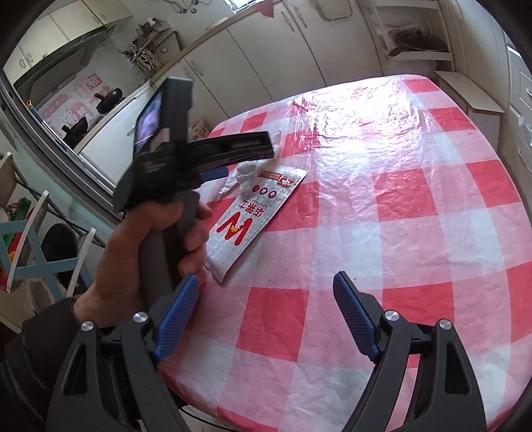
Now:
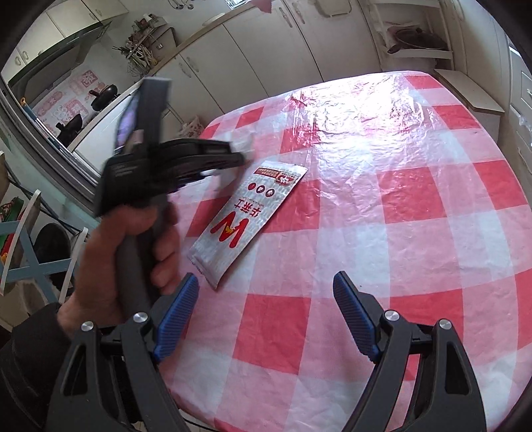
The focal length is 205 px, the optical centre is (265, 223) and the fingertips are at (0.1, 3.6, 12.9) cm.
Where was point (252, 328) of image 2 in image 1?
[255, 319]
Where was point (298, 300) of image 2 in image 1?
[298, 292]
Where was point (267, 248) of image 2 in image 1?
[269, 245]
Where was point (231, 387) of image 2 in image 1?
[234, 375]
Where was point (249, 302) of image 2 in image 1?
[252, 295]
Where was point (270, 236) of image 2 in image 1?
[272, 234]
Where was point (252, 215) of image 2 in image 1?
[256, 215]
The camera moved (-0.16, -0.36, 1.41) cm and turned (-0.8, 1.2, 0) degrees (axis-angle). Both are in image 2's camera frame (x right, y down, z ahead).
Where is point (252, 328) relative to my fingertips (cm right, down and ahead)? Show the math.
Match in image 1: (255, 319)
Lens distortion: too large to triangulate
Depth ~ 13.9 cm
Right of the camera ~ -0.9 cm
Down from the camera ~ 7.9 cm
Offset = (right, down, depth) - fingertips = (-0.9, 7.9, 13.9) - (0.1, 3.6, 12.9) = (-1.0, 4.3, 1.0) cm
Would the fingertips close on that exact spot? no
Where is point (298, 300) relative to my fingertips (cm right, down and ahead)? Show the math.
Match in image 1: (298, 292)
Lens distortion: too large to triangulate
Depth ~ 13.7 cm
Right of the camera ~ 2.4 cm
Down from the camera ~ 5.5 cm
Offset = (right, down, depth) - fingertips = (2.4, 5.5, 13.7) - (0.1, 3.6, 12.9) = (2.3, 1.9, 0.8) cm
Would the fingertips close on that exact spot? no
